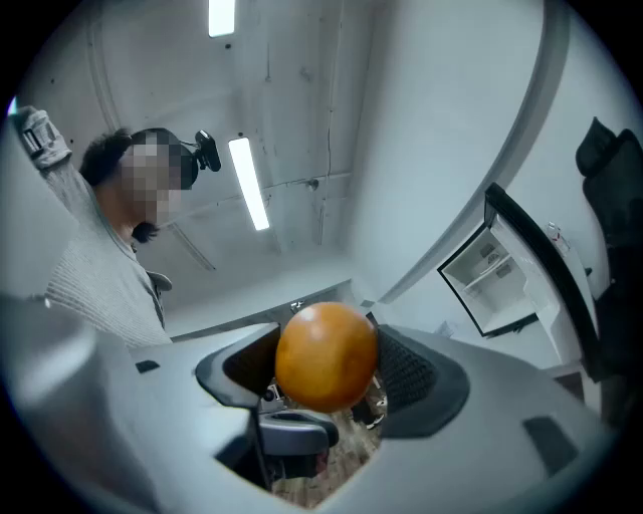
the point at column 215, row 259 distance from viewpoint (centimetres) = 263.6
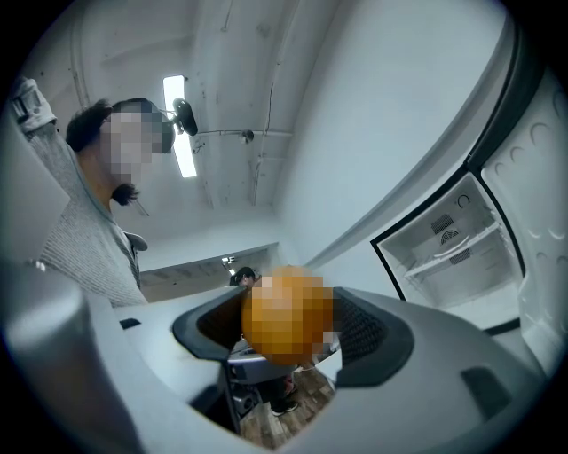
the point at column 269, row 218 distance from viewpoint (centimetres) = 293.3
